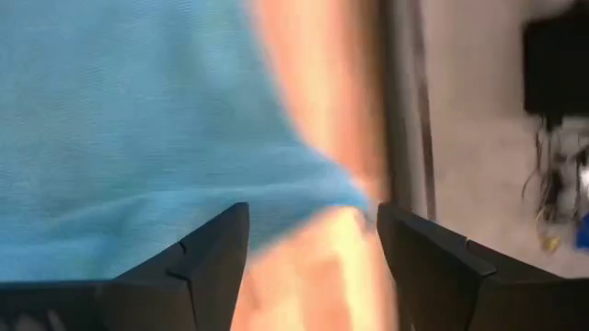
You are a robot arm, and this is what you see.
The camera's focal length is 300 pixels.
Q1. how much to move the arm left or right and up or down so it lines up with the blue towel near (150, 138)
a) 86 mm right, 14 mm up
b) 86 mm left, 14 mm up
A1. b

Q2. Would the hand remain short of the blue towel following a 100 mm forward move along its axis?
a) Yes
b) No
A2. b

